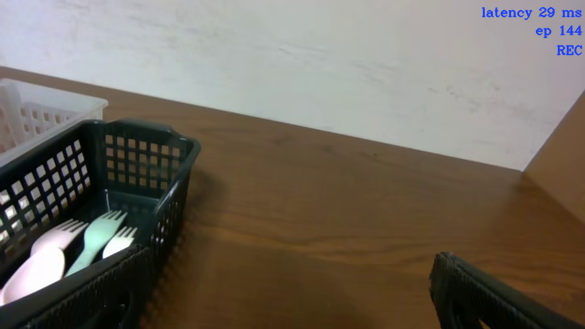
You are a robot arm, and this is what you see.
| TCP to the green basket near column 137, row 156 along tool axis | 222 millimeters |
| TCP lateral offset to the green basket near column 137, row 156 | left: 167 millimeters |
